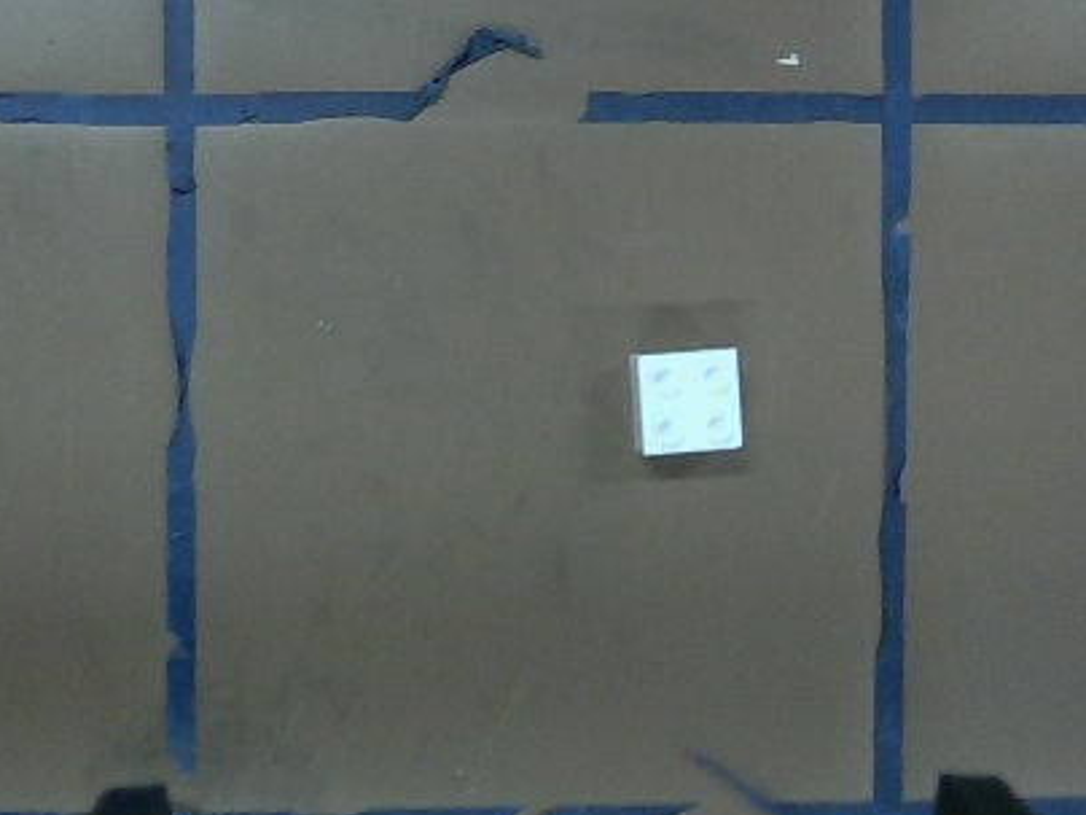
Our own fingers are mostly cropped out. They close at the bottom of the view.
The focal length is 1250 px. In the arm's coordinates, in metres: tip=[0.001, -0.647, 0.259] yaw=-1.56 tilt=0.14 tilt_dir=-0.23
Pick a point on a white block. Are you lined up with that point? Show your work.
White block: at (684, 388)
Spot straight below the gripper: (469, 551)
Error right in the picture ≈ 0.069 m
Error up in the picture ≈ 0.053 m
Picture right, in the arm's axes = (cos(yaw), sin(yaw)) = (cos(-1.56), sin(-1.56)) = (0.011, -1.000)
Picture up, in the arm's axes = (-sin(yaw), cos(yaw)) = (1.000, 0.011)
Move = error right × picture right + error up × picture up = 0.069 × (0.011, -1.000) + 0.053 × (1.000, 0.011) = (0.054, -0.068) m
New position = tip + move = (0.001, -0.647) + (0.054, -0.068) = (0.055, -0.715) m
Distance to move = √(0.054² + (-0.068)²) = 0.087 m
Lined up (within 0.02 m)? 0.087 ≥ 0.02, so no
